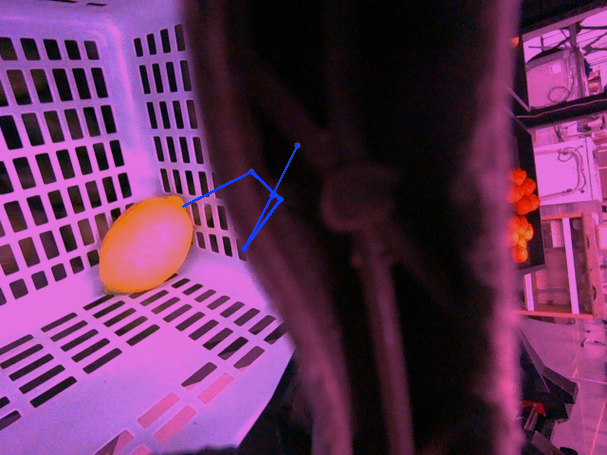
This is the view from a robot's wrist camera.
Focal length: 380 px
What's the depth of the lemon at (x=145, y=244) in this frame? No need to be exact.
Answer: 12 inches
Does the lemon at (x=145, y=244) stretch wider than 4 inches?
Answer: nope
